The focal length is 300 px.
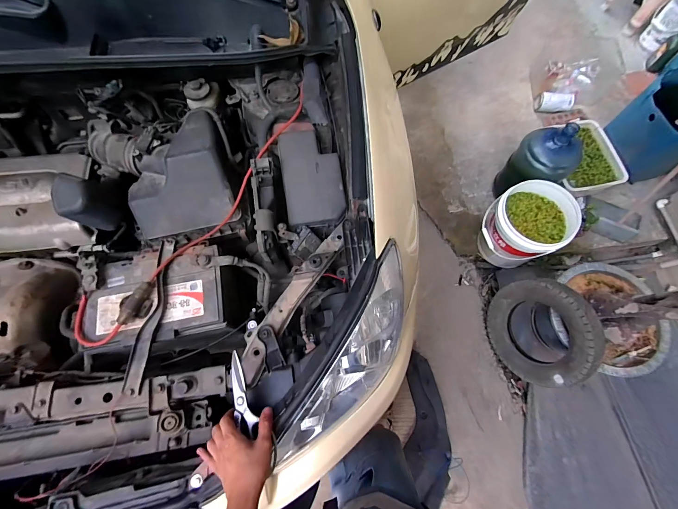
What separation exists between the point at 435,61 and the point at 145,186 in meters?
1.475

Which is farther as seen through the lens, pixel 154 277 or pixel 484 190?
pixel 484 190

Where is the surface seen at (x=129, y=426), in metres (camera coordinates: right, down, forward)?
(-0.400, 0.329, 0.577)

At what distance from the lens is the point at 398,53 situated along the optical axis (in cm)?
134.0

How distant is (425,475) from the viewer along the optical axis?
4.000 feet

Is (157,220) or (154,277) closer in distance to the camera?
(154,277)

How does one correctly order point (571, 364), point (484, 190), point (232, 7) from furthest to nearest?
1. point (484, 190)
2. point (571, 364)
3. point (232, 7)

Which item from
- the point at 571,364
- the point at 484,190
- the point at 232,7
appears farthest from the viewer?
the point at 484,190

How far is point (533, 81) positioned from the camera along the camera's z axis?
2143 millimetres

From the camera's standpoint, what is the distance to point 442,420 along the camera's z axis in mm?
1329

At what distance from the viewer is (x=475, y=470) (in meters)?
1.272

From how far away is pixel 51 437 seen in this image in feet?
1.790

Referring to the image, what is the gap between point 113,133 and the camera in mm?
631

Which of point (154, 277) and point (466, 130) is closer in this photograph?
point (154, 277)

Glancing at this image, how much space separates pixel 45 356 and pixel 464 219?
5.864 ft

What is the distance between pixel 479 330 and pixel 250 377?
130.3 centimetres

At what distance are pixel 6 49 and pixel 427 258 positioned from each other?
1.583m

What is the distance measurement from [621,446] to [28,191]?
92.57 inches

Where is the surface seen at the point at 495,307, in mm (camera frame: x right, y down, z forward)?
(748, 251, 1437)

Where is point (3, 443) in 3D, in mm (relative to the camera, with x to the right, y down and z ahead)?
(-585, 330, 526)

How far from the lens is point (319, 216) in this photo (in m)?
0.633

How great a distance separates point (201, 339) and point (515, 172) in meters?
1.606

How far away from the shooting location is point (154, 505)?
474mm
